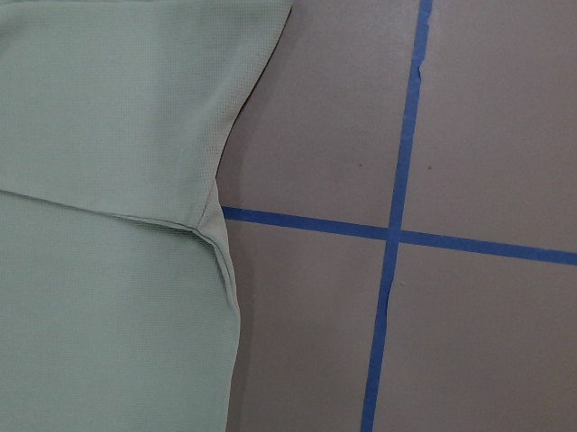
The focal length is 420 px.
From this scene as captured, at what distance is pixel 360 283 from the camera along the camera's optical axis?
0.333m

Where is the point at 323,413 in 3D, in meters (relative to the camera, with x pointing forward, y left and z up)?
(0.333, -0.027, -0.159)

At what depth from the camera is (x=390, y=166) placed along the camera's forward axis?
1.093 feet

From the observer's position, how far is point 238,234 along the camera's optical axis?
1.108ft

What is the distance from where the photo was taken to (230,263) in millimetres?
327

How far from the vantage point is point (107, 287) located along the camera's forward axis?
1.120ft

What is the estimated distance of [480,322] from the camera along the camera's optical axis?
328mm

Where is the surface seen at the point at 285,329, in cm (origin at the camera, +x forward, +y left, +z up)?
(33.5, 0.3, -9.3)

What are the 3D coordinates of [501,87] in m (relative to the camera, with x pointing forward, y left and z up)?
(0.330, -0.168, 0.101)

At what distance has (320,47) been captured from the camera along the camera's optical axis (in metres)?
0.337

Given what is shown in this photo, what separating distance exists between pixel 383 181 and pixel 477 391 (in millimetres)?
182

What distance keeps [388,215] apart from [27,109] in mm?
310

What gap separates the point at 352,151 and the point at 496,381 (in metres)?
0.214

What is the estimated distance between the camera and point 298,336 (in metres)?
0.334

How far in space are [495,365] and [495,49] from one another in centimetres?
25.0

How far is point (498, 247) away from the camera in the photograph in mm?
328

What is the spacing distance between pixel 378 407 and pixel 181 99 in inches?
11.58

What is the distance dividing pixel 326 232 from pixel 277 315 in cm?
7.8
